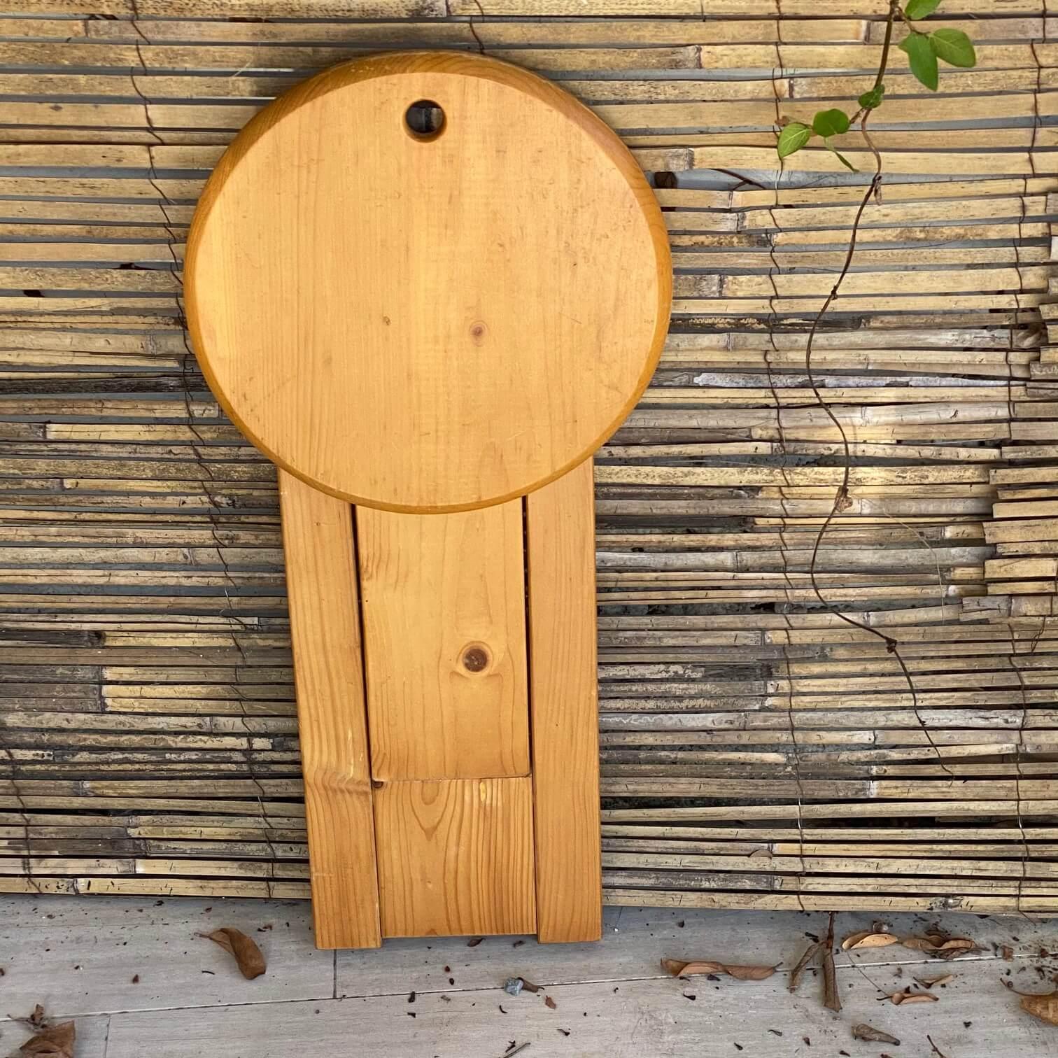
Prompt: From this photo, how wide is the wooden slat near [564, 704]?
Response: It measures about 0.04 m.

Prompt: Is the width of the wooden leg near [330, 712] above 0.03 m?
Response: Yes

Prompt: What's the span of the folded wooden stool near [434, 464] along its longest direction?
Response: Approximately 0.55 m.

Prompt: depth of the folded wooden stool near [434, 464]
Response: Looks like 1.09 m.

